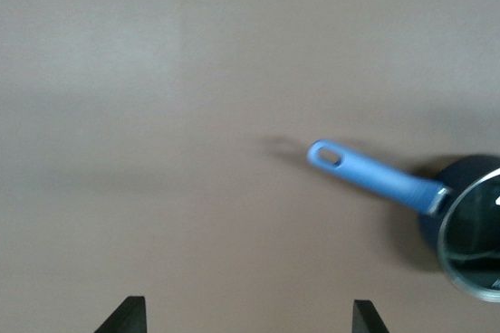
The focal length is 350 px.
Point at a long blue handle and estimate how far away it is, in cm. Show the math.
Pixel: (420, 194)
Endpoints: (369, 189), (381, 163)
Size in pixels = sqrt((381 - 369)**2 + (189 - 163)**2) = 29 px
Physical size ~ 3.1 cm
Distance = focal length * physical size / size in pixels = 350 * 3.1 / 29 = 37.4 cm
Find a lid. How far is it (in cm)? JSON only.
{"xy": [493, 221], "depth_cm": 40.8}
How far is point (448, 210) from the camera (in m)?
0.390
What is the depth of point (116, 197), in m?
0.496
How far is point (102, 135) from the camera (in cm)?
47.0
